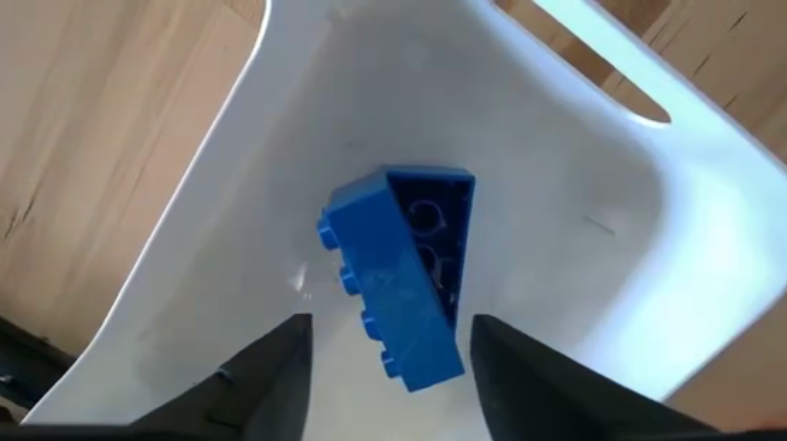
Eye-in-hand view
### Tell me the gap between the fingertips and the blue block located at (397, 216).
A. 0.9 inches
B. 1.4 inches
B. 1.4 inches

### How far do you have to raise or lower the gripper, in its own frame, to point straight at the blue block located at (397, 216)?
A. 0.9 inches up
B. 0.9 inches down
A. 0.9 inches up

